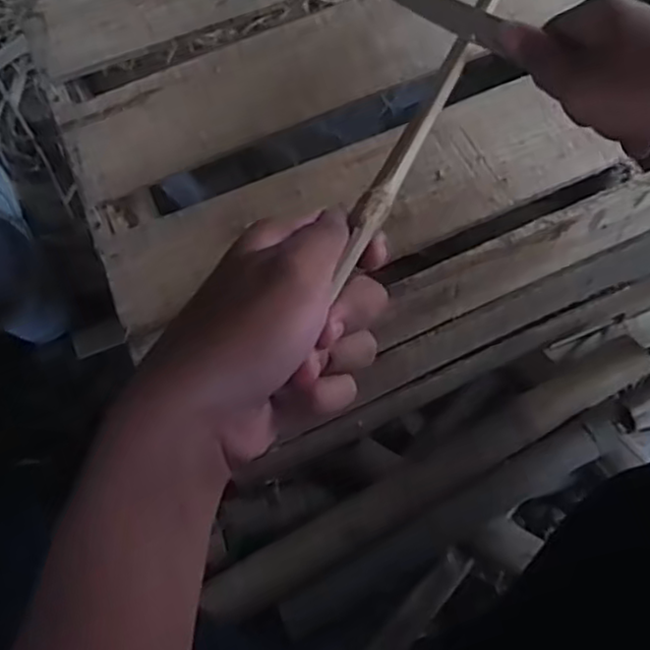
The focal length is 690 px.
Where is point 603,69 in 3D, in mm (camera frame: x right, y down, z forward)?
(144, -132, 337)

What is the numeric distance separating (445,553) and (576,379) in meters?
0.217

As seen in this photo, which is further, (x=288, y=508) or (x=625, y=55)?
(x=288, y=508)

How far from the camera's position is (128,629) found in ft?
0.955

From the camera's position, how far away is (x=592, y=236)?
19.54 inches

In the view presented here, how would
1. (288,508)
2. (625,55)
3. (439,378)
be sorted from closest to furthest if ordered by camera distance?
(625,55) → (439,378) → (288,508)

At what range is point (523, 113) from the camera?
0.467m

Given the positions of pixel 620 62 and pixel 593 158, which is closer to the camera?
pixel 620 62

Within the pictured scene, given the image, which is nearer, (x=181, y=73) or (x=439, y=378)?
(x=181, y=73)

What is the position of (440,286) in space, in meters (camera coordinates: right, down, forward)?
(0.077, -0.027, 0.453)

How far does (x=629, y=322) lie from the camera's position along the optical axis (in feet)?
2.680

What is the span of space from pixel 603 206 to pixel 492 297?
105 mm

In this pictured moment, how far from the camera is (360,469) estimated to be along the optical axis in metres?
0.748

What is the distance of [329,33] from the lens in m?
0.496

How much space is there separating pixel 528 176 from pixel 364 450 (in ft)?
1.258

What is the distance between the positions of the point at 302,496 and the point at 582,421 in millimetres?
296

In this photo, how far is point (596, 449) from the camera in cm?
67.9

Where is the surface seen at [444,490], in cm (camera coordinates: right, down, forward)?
(11.9, 15.6, 69.0)

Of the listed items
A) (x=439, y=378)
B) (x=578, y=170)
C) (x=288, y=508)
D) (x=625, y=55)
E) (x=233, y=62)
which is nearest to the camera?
(x=625, y=55)

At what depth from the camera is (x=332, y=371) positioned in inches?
11.75

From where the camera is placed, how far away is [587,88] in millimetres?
344

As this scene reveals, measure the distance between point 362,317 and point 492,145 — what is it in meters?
0.221

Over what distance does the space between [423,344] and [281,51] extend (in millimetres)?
256
